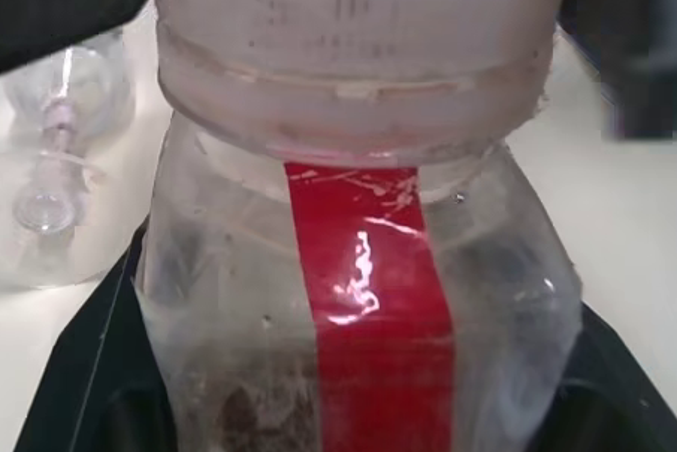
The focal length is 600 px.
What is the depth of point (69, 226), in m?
0.28
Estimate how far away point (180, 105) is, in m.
0.06
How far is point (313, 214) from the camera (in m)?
0.06
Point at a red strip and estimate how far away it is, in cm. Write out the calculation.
Pixel: (374, 288)
Endpoints: (317, 343), (452, 327)
Span in pixels = sqrt((452 - 317)^2 + (343 - 327)^2) = 136 px
Real span: about 1.2 cm
Depth = focal length * real span / span in pixels = 600 * 1.2 / 136 = 5.3 cm
